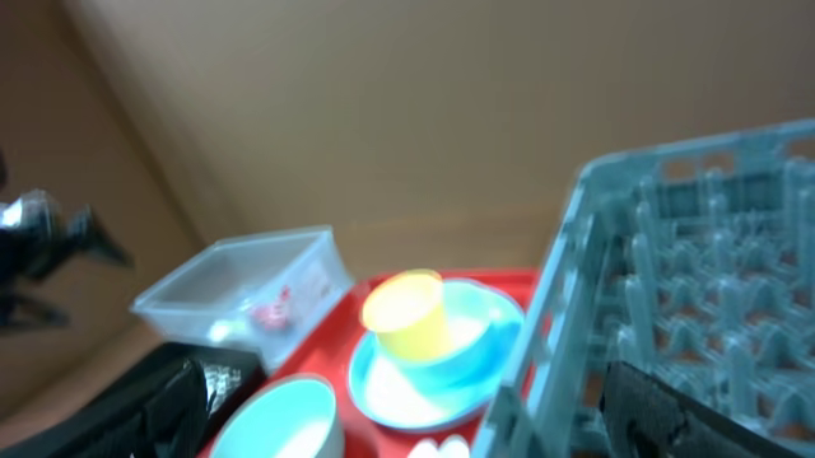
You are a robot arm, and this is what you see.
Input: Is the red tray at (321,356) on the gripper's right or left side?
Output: My answer: left.
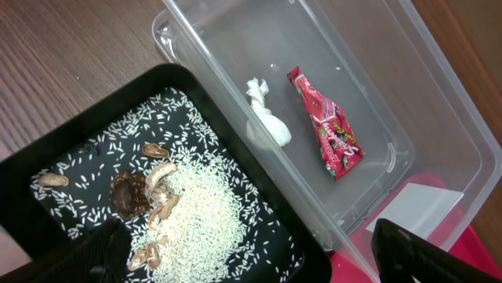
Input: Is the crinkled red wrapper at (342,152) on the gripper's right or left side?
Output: My answer: right.
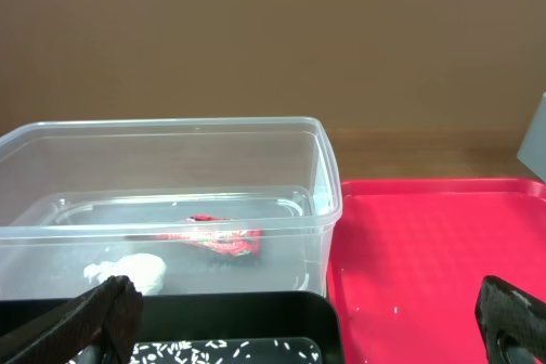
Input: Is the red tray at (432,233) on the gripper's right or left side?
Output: My answer: right.
